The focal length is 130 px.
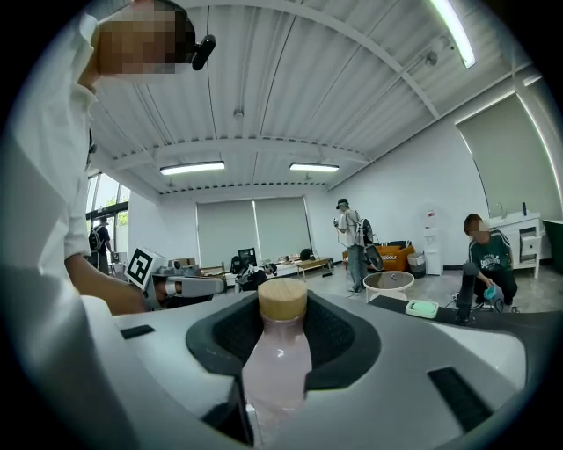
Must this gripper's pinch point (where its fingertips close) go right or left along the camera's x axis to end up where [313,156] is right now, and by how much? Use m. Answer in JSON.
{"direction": "right", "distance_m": 0.620}

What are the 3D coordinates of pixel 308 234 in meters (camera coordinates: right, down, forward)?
(0.850, 0.303, 4.581)

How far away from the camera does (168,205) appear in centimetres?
325.7

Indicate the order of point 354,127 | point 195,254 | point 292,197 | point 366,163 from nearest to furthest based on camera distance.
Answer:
1. point 354,127
2. point 366,163
3. point 195,254
4. point 292,197

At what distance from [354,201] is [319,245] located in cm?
183.6

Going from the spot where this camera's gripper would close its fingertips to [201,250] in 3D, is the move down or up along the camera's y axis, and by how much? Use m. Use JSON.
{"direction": "down", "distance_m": 0.678}

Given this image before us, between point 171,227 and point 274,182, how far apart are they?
3.450 metres

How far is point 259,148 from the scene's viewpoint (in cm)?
210.9

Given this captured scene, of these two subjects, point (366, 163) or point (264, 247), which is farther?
point (264, 247)

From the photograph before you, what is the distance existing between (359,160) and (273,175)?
2291 mm

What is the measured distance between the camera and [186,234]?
3380mm

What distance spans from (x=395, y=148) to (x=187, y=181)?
5222 millimetres

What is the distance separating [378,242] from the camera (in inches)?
124.19

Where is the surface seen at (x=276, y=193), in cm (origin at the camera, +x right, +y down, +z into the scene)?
(-24.2, -104.0, 424.1)

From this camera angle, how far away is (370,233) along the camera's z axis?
2.040 meters

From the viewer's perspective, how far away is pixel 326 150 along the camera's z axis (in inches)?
99.03

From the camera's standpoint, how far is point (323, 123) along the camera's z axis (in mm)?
1873

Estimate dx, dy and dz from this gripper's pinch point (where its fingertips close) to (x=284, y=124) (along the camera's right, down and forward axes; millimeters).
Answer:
(15, -1696, 1732)

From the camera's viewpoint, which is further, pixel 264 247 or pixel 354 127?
pixel 264 247

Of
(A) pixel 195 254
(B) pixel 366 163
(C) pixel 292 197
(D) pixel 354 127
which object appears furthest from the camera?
(C) pixel 292 197

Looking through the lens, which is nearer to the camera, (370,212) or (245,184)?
(370,212)

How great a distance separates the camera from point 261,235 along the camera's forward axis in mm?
4148

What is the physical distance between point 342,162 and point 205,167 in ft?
10.827

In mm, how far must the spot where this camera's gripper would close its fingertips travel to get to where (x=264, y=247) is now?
4122

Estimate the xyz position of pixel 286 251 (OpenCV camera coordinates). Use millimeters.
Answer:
(75, 867, 4311)

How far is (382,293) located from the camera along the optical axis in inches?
45.33

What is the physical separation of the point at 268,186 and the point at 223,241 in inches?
87.42
